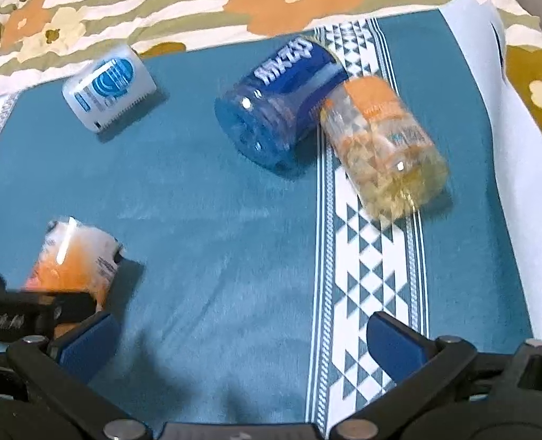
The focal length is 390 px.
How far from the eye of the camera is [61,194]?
13.00 inches

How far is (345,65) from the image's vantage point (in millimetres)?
342

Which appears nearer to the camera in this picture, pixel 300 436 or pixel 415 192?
pixel 300 436

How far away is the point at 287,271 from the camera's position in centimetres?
25.5

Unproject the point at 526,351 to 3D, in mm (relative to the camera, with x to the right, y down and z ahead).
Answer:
(62, 31, 76)

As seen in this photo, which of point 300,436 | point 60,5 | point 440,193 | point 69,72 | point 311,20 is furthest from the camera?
point 60,5

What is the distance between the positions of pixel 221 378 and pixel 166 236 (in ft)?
0.373

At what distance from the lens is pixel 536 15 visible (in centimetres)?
71.9

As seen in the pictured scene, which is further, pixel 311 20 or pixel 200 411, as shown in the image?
pixel 311 20

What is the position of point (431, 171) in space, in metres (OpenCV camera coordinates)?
(0.095, -0.029, 0.221)

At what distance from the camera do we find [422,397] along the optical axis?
0.066m

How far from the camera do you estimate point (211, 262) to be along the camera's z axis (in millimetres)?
268

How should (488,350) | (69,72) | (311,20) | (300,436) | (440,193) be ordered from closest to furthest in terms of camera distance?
1. (300,436)
2. (488,350)
3. (440,193)
4. (311,20)
5. (69,72)

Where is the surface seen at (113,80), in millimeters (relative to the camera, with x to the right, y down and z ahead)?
(-138, -126, 318)

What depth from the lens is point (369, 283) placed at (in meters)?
0.240

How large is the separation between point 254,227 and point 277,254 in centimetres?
2.7

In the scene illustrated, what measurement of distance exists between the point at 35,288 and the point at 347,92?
0.775ft

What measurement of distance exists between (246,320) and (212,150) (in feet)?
0.478

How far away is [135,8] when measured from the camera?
865 mm

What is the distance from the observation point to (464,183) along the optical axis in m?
0.259

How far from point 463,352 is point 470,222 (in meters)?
0.187

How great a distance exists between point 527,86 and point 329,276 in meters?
0.403

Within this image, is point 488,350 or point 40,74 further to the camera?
point 40,74
